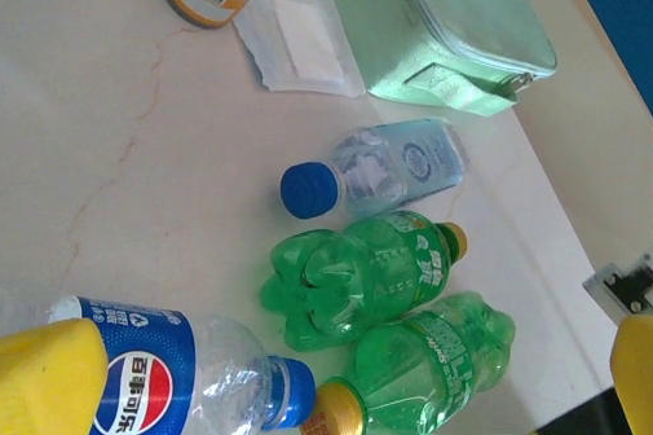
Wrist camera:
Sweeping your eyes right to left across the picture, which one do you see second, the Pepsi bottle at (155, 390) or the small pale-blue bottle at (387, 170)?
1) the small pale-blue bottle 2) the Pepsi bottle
2
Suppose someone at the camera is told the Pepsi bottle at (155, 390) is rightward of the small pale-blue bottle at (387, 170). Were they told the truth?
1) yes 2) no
2
